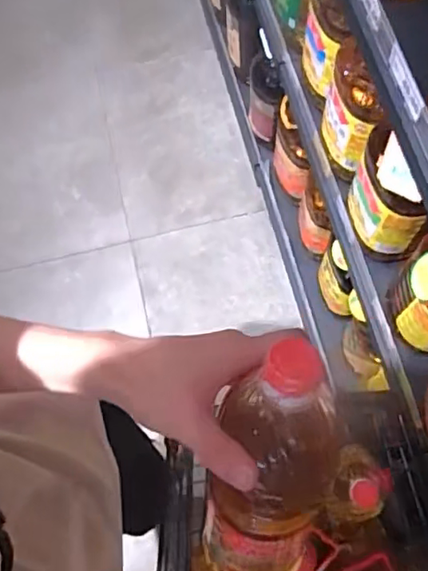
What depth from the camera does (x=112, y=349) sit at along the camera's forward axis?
36.6 centimetres

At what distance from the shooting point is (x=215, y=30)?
5.266 ft

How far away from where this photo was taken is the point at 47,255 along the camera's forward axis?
1.602 metres

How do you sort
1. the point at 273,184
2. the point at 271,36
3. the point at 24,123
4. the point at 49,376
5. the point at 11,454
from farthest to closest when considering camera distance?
the point at 24,123 > the point at 273,184 > the point at 271,36 > the point at 11,454 > the point at 49,376

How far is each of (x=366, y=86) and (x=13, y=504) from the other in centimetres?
73.2

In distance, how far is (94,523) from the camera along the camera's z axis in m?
0.512

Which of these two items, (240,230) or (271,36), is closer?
(271,36)

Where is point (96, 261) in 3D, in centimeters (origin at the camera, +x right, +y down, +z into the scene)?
(-31.6, -7.0, 156.3)

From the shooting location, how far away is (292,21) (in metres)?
1.055

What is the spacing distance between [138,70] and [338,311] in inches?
38.68

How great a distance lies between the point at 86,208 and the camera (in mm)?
1597

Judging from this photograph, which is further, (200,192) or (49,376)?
(200,192)

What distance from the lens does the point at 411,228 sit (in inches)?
32.75

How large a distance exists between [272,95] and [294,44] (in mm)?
196

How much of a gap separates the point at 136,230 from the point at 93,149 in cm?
30.7

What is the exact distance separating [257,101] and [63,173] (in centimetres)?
62.4

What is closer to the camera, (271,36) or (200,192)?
(271,36)

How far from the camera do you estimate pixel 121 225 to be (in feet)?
5.155

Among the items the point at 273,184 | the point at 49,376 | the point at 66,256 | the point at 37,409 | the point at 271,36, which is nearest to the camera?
the point at 49,376

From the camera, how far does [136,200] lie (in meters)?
1.568

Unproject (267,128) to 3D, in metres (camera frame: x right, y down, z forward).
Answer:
(0.135, -0.391, 1.370)

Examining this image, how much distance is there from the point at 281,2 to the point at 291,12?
3.2 cm

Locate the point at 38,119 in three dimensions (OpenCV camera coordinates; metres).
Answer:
(-0.527, -0.509, 1.742)
